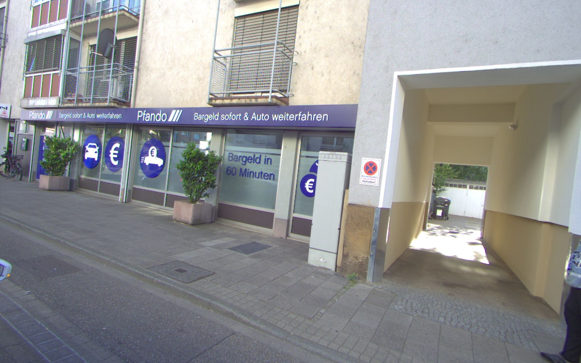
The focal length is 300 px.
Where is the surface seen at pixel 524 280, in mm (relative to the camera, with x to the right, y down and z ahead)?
(4459, 1680, 5712)

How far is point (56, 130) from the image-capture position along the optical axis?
39.7ft

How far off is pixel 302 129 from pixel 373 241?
3.09 metres

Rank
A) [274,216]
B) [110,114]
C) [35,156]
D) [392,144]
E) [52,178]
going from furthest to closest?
[35,156], [52,178], [110,114], [274,216], [392,144]

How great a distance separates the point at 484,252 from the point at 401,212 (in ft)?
15.1

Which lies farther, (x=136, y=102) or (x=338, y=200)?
(x=136, y=102)

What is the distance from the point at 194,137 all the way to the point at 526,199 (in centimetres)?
1019

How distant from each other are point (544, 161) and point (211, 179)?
6570 millimetres

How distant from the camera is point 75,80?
10.4 metres

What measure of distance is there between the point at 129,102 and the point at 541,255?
11194 mm

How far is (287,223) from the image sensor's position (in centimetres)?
689

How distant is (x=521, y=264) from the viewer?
6086mm

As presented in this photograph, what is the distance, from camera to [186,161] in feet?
24.4

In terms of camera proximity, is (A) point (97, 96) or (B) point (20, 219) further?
(A) point (97, 96)

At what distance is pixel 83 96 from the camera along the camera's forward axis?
1111 cm

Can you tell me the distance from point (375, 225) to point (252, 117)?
12.5ft

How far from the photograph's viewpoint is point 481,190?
25.5 meters

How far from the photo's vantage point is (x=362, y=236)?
182 inches

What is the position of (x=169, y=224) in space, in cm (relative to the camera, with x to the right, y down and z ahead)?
(-289, 81, 709)

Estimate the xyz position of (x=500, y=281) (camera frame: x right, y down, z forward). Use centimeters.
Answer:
(393, 167, 564)

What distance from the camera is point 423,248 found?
817 cm

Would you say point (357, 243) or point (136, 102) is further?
point (136, 102)

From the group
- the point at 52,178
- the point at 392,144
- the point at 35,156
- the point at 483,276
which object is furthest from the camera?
the point at 35,156
